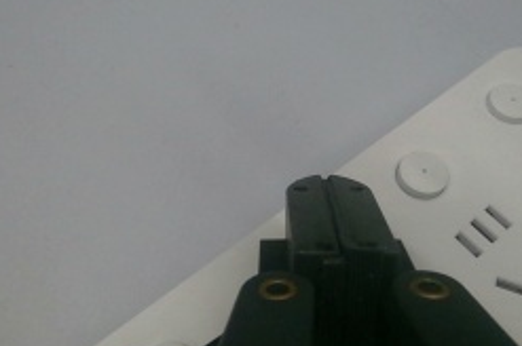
Operator: Jaw opening for the round button at (423, 176)?
Robot: approximately 0.015 m
Operator: What's the distance to the round button at (423, 176) from the camera position?
Robot: approximately 0.127 m
